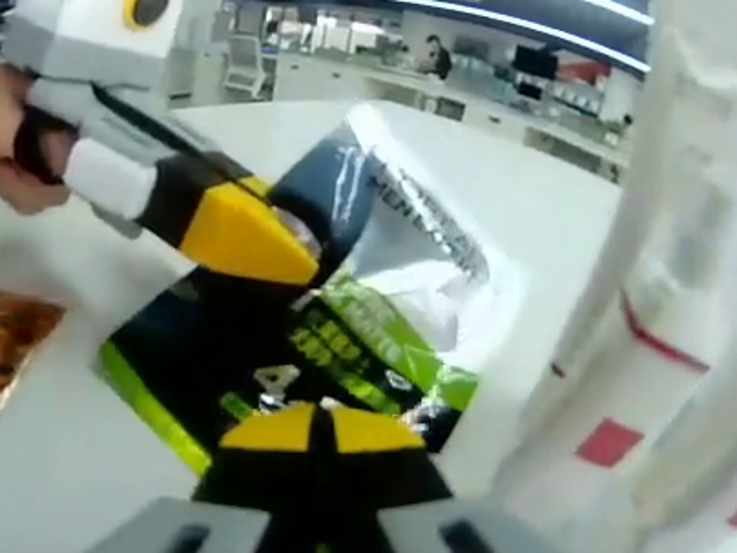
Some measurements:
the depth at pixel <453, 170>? The distance between the lens and pixel <453, 170> is 50.2 centimetres.
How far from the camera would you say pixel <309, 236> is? From the lens, pixel <309, 236> is about 13.8 centimetres away.
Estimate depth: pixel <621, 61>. The photo places pixel <621, 61> at a depth of 371.3 centimetres.
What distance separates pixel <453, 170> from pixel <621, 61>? As the crow flies, pixel <453, 170> to pixel <621, 61> is 533.5 centimetres.
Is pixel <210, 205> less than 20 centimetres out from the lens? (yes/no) yes
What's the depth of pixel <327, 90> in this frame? The range from the camera to pixel <327, 90> is 256.5 centimetres.
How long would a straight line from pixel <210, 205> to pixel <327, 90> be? A straight line from pixel <210, 205> to pixel <327, 90> would be 279.4 centimetres long.
